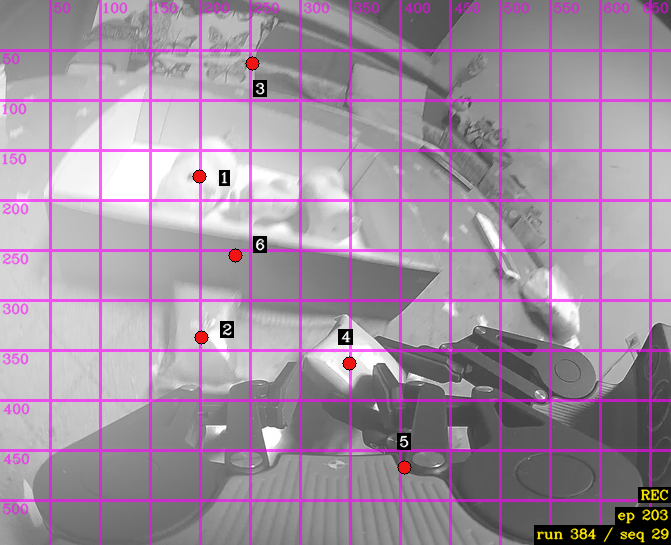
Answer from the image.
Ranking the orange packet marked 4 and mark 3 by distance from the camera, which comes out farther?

Mark 3 sits farther back.

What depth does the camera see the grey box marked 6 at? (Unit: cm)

It's about 17.3 cm away.

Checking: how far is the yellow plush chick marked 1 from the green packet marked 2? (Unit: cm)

approx 12.4 cm

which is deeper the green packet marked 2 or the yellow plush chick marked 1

The yellow plush chick lies farther out.

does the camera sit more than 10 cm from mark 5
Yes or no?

no

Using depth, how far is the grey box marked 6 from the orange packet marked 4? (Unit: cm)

About 8.9 cm.

